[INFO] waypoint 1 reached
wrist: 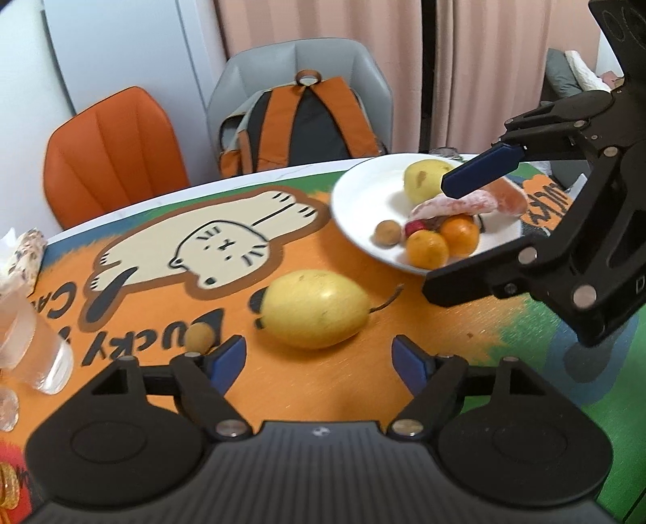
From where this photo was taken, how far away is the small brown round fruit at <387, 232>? 0.290m.
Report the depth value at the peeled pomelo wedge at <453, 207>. About 0.259m from the camera.
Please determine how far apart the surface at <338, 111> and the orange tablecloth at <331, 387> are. I get 0.586m.
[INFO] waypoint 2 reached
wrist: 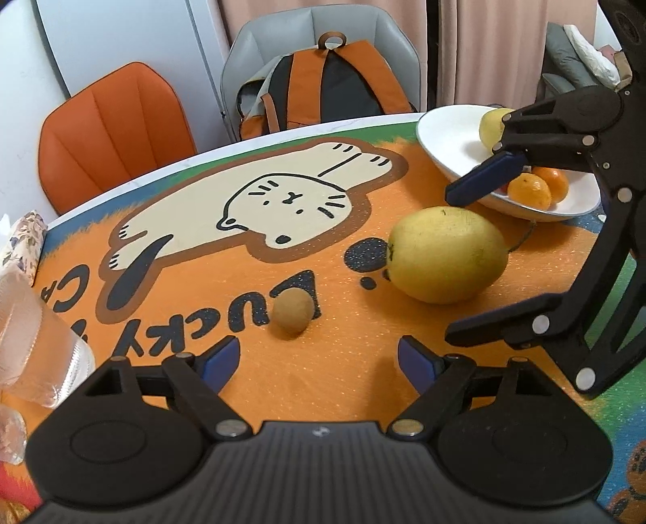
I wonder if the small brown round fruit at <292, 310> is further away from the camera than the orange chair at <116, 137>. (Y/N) N
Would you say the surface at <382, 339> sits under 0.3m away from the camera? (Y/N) Y
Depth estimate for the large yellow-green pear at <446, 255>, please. Around 0.153m.
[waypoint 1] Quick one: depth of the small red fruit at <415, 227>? That's 0.283m.
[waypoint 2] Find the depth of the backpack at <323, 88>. The camera is 0.537m from the backpack at <323, 88>.
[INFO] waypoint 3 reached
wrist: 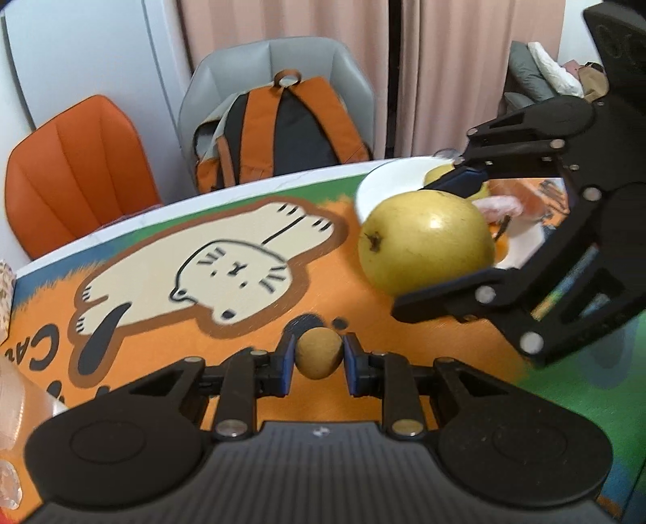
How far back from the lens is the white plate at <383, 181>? Looks like 0.328m.
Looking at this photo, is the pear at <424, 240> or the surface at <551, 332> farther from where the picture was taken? The farther one is the pear at <424, 240>.
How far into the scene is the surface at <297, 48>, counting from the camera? I'd say 0.604m.
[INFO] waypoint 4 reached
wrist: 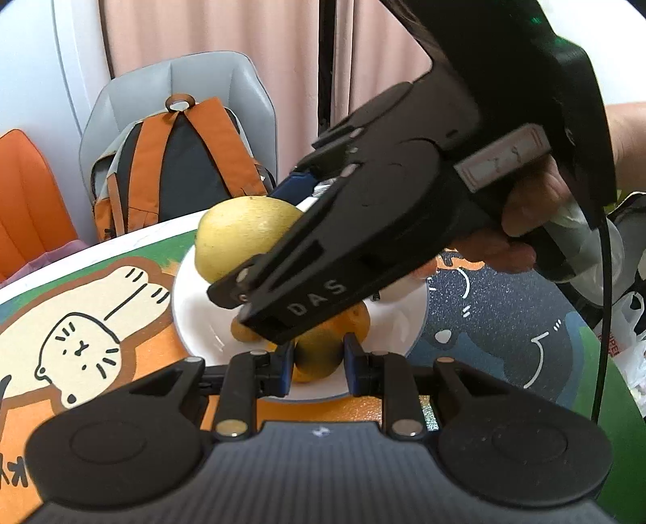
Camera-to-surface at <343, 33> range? Approximately 1.088m.
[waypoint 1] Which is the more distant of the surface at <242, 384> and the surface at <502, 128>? The surface at <502, 128> is deeper.
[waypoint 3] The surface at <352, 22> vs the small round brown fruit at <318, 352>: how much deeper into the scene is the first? It's 0.890m farther away.
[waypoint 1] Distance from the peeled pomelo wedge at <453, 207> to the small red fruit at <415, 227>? Just about 0.043m.
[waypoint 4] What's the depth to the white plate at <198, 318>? Around 0.220m.
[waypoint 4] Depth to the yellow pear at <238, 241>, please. Somewhere near 0.151m.
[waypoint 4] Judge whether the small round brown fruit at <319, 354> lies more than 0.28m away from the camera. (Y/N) N
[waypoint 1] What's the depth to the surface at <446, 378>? 0.087m.
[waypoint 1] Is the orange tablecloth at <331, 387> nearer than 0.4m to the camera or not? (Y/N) Y
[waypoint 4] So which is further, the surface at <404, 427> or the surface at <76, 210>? Farther: the surface at <76, 210>
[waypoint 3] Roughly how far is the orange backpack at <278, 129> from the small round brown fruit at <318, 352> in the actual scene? My estimate is 0.552m.
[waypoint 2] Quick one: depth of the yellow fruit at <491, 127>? Close to 0.247m.
